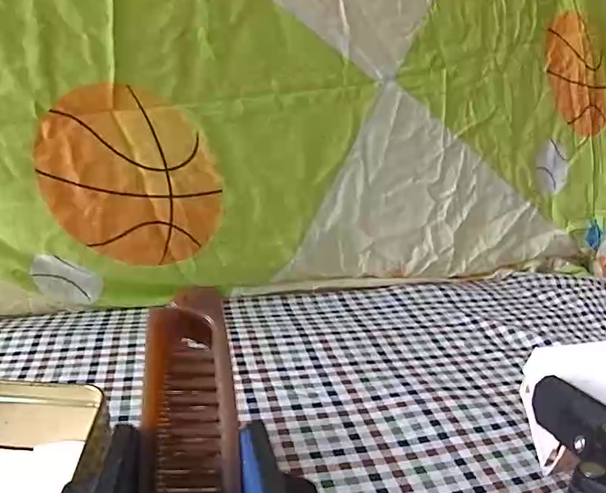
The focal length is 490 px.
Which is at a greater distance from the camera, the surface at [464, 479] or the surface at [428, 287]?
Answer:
the surface at [428, 287]
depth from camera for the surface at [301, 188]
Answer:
17.1 inches
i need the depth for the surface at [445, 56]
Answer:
18.0 inches
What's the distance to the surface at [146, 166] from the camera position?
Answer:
14.9 inches
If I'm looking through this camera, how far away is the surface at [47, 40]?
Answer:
12.6 inches
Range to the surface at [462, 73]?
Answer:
18.4 inches
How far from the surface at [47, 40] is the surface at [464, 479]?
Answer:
16.4 inches
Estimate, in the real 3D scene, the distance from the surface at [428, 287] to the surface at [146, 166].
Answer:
12.1 inches
